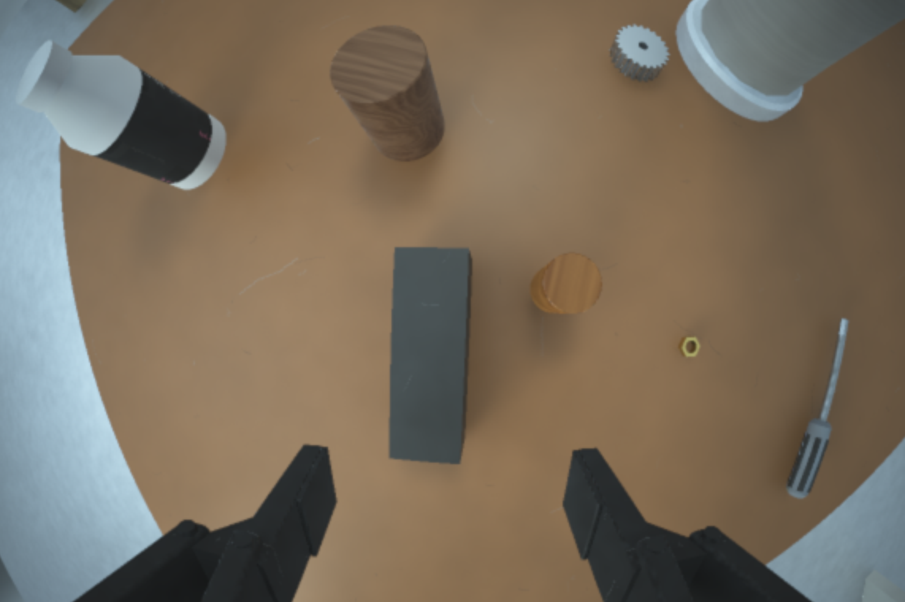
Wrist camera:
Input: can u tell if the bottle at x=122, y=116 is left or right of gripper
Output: left
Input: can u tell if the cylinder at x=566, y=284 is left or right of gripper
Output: right
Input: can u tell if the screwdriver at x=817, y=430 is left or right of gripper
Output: right
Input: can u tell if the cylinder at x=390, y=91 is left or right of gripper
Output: left
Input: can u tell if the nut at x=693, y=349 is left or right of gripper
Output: right
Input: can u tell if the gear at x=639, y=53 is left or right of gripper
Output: right
